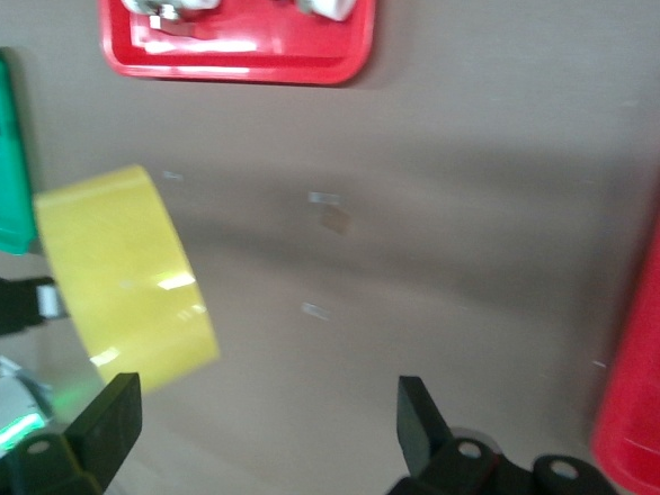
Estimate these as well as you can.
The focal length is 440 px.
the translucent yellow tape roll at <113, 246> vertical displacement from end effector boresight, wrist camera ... 44 mm up
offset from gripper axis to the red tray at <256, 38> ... 33 mm to the left, then 217 mm up
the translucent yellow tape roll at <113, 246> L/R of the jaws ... Left
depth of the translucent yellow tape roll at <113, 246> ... 212 mm
